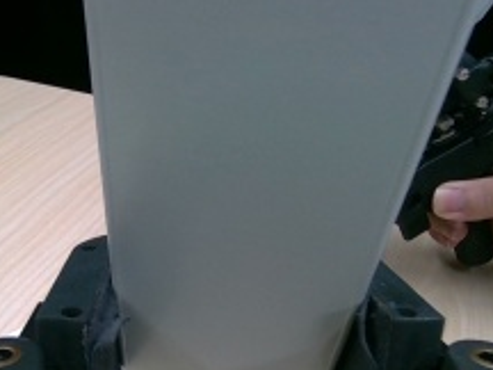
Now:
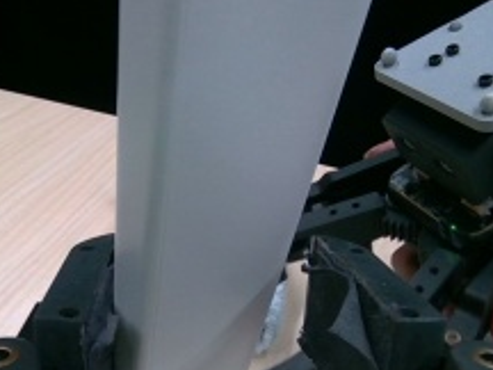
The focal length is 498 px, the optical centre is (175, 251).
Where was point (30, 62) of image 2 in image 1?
[56, 59]
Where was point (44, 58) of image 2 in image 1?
[70, 54]
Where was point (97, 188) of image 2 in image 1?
hidden
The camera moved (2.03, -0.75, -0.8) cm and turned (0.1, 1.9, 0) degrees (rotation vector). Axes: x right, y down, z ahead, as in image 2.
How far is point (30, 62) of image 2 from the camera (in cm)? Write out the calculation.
Match in image 1: (56, 59)
Lens distortion: small
With the camera's turn undone = (56, 59) rotated by (-0.1, -1.9, 0) degrees = (38, 58)
Parallax in x = 38 - 30 = 8 px, too small to triangulate
Estimated depth: about 116.5 cm
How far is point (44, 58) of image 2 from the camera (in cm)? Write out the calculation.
Match in image 1: (70, 54)
Lens distortion: small
With the camera's turn undone = (70, 54) rotated by (-0.1, -1.9, 0) degrees = (53, 54)
Parallax in x = 53 - 44 = 9 px, too small to triangulate
Estimated depth: about 113.1 cm
